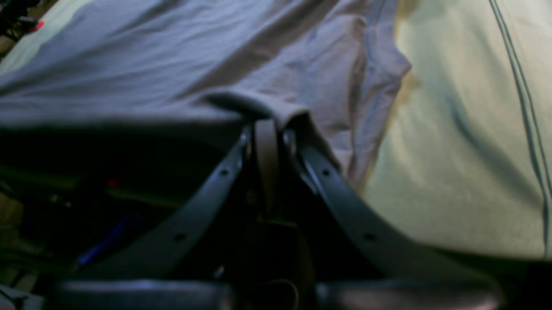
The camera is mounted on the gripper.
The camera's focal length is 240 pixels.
Estimate how far from the lens the spot at pixel <338, 125> is. Round it. Use a full sentence. Answer: As far as I can tell, the spot at pixel <338, 125> is 19 centimetres from the camera.
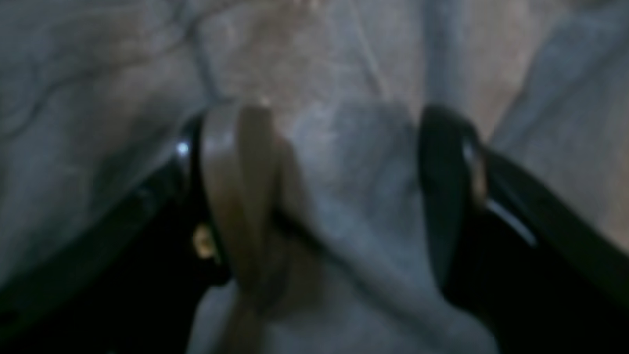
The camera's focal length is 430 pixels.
Estimate how far from the lens the spot at pixel <500, 200> is. Round it. Use a full sentence. Answer: As far as I can tell, the spot at pixel <500, 200> is 8 centimetres from the camera.
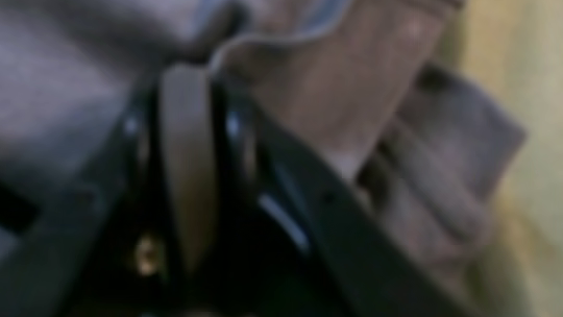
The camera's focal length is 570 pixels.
Estimate how far from the lens the spot at pixel <95, 30> is. Round it. Use a full sentence. Answer: As far as I can tell, the spot at pixel <95, 30> is 12 centimetres from the camera.
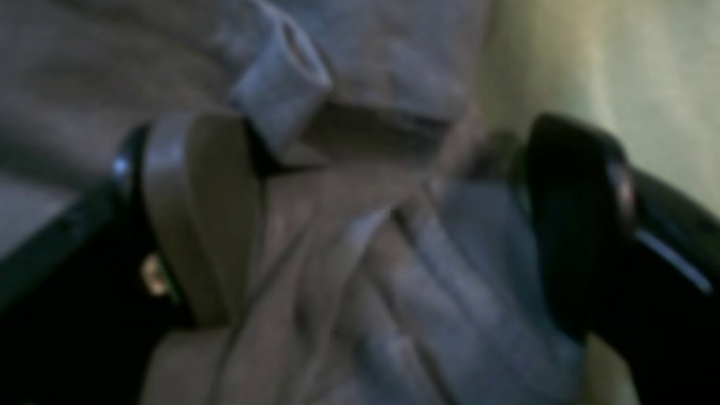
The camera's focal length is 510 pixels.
Estimate how far from the lens the spot at pixel <397, 169> is. Round it. Use a full sentence. Answer: As far as I can tell, the spot at pixel <397, 169> is 10 centimetres from the camera.
